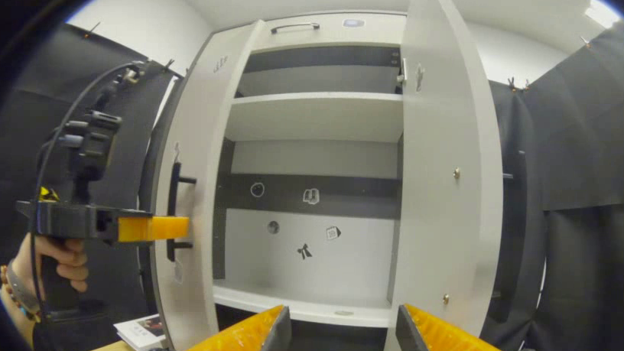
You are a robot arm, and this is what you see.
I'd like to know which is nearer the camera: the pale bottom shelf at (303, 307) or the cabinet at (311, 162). That would be the pale bottom shelf.
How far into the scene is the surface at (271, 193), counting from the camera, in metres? Approximately 0.691 metres.
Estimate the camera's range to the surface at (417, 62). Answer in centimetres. It's about 25.3 centimetres away.
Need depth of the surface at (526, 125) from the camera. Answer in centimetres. Looks like 80.1 centimetres.
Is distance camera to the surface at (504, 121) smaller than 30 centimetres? no
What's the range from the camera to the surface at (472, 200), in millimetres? Looks like 104 millimetres.
